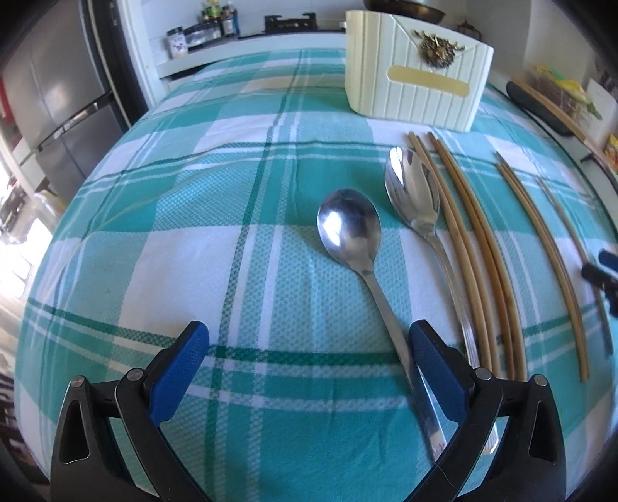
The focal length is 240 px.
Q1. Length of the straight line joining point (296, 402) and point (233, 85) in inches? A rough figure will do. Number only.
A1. 17

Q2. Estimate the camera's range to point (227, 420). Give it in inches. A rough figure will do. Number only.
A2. 3

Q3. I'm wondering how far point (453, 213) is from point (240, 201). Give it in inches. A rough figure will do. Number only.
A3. 6

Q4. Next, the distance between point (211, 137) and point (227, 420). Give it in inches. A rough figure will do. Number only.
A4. 10

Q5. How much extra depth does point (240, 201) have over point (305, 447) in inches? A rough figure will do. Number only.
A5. 3

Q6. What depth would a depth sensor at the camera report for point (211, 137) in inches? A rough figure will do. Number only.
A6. 9

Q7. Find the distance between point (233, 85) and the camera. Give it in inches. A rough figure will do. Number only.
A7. 13

